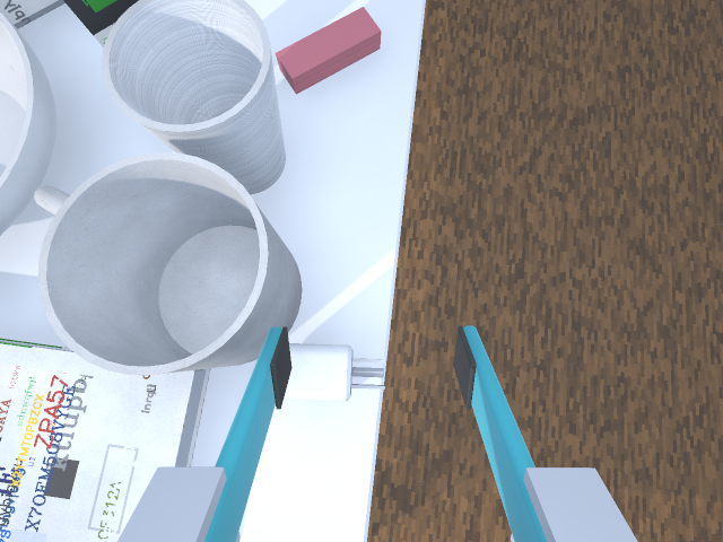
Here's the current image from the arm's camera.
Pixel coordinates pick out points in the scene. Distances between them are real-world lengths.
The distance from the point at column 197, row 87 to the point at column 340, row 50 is 9.0 cm.
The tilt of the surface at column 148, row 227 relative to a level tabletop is 90 deg.
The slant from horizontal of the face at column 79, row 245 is 90 deg.
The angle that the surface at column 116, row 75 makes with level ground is 83 deg.
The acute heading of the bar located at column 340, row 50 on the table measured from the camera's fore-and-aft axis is 58 deg.
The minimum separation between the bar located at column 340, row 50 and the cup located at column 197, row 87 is 2.7 cm.
